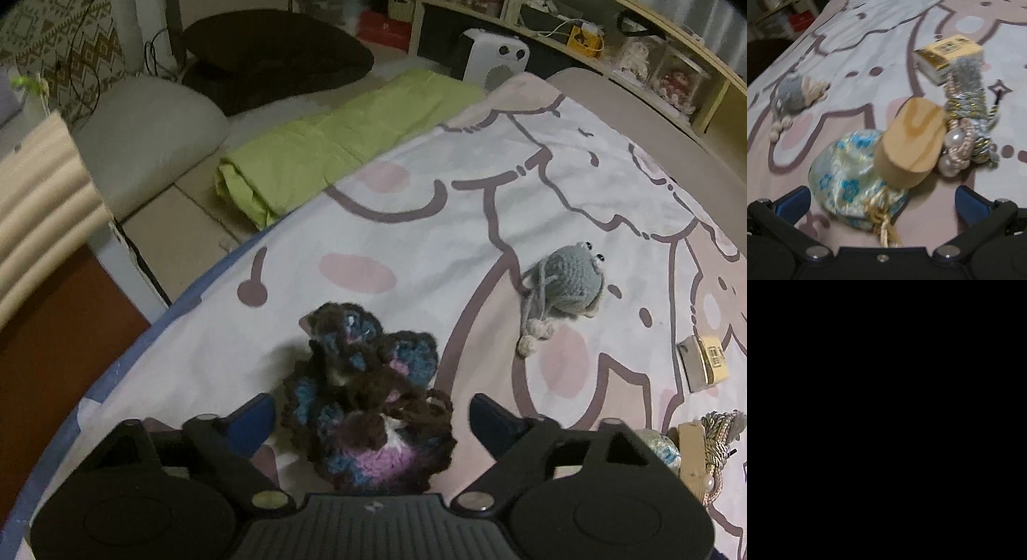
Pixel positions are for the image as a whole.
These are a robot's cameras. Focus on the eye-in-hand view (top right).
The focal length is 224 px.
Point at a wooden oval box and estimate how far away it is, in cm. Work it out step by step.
Position in the image: (912, 141)
Endpoints: (886, 129), (937, 160)
Apparent size = sqrt((937 - 886)**2 + (160 - 129)**2) = 60 px
Actual size ~ 4.4 cm
Distance from the camera = focal length * actual size / apparent size = 224 * 4.4 / 60 = 16.4 cm
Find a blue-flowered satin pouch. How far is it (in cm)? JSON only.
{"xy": [850, 182], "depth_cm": 17.0}
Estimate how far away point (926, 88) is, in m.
0.252
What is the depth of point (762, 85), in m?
0.387
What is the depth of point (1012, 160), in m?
0.168
